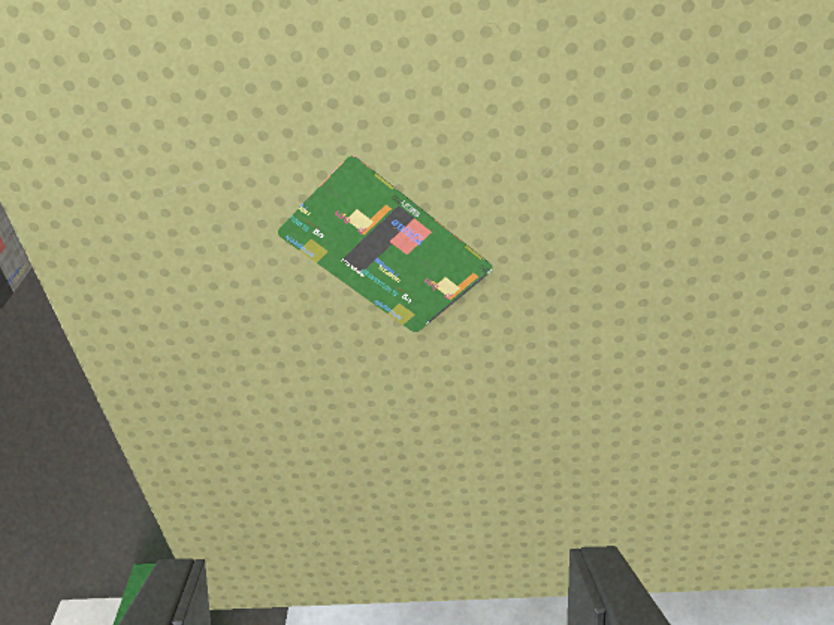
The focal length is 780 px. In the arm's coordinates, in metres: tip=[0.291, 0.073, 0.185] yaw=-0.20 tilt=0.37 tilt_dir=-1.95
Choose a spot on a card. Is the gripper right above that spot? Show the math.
Card: pixel (383, 245)
Spot straight below the gripper: (412, 109)
Offset right in the picture ≈ -0.013 m
Offset up in the picture ≈ -0.066 m
Picture right, in the arm's axes = (cos(yaw), sin(yaw)) = (cos(-0.20), sin(-0.20)) = (0.980, -0.199)
Picture up, in the arm's axes = (-sin(yaw), cos(yaw)) = (0.199, 0.980)
Move = offset right × picture right + offset up × picture up = -0.013 × (0.980, -0.199) + (-0.066) × (0.199, 0.980) = (-0.026, -0.062) m
Goal = tip + move = (0.291, 0.073) + (-0.026, -0.062) = (0.265, 0.011) m
Distance to move = √((-0.026)² + (-0.062)²) = 0.067 m
Lined up (within 0.02 m)? 0.067 ≥ 0.02, so no
